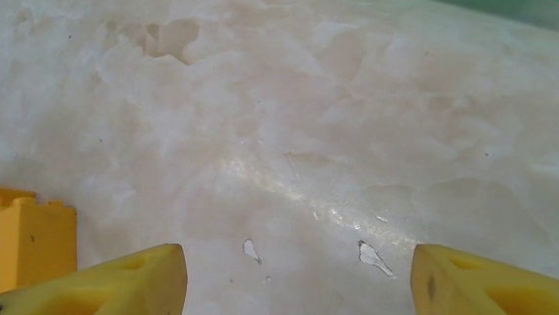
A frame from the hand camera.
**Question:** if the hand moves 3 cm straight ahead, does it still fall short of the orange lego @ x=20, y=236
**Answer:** yes

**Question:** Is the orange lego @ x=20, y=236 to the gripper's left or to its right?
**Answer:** left

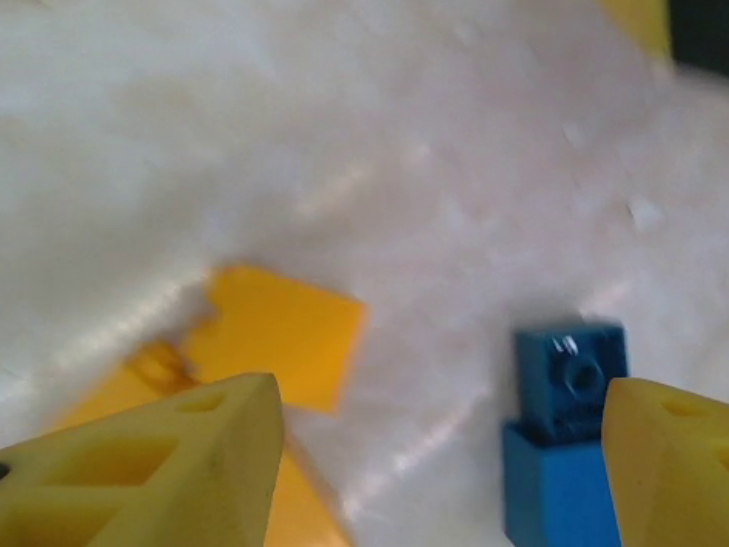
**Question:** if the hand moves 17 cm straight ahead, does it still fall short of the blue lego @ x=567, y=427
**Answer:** no

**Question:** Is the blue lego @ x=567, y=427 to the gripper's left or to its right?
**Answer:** right

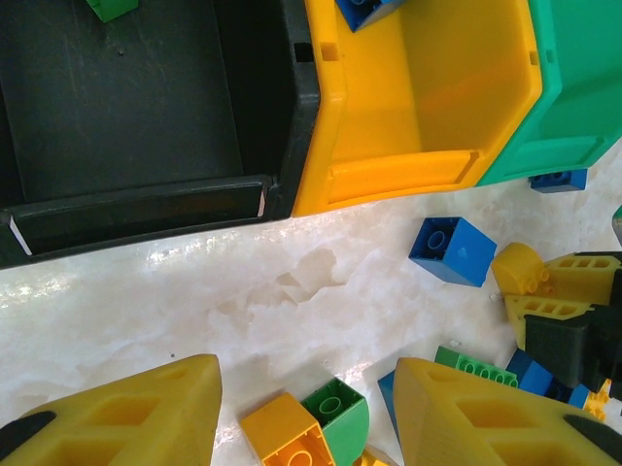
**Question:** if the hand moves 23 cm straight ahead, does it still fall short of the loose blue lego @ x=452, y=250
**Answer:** no

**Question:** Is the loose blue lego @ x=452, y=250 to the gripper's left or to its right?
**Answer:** right

